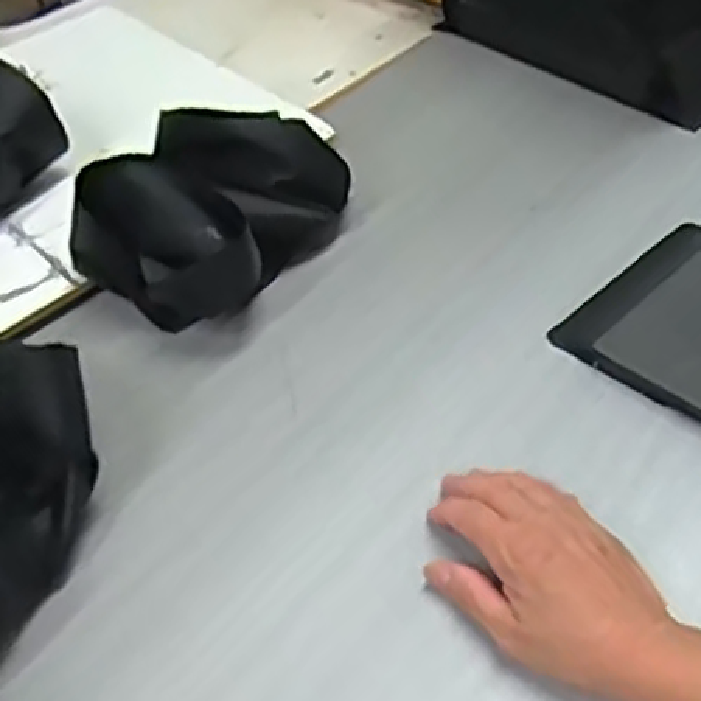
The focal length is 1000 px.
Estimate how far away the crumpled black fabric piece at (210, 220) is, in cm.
70.4
